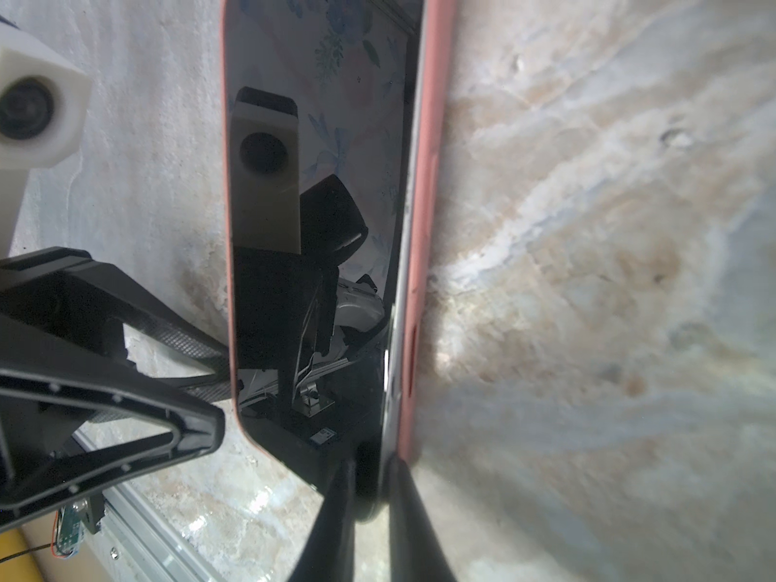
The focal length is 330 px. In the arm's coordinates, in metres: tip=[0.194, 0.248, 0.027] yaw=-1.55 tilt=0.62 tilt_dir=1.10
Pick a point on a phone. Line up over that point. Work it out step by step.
Phone: pixel (336, 69)
Spot straight below the gripper: (375, 470)
Error right in the image ≈ -0.016 m
Error up in the image ≈ 0.106 m
Image right, in the arm's axes = (cos(yaw), sin(yaw)) = (cos(-1.55), sin(-1.55)) = (0.021, -1.000)
Image up, in the arm's axes = (-sin(yaw), cos(yaw)) = (1.000, 0.021)
Move = error right × image right + error up × image up = -0.016 × (0.021, -1.000) + 0.106 × (1.000, 0.021) = (0.106, 0.018) m
Goal = tip + move = (0.194, 0.248) + (0.106, 0.018) = (0.300, 0.266) m
Length of the move = √(0.106² + 0.018²) = 0.108 m
Already lined up (within 0.02 m)? 0.108 ≥ 0.02, so no
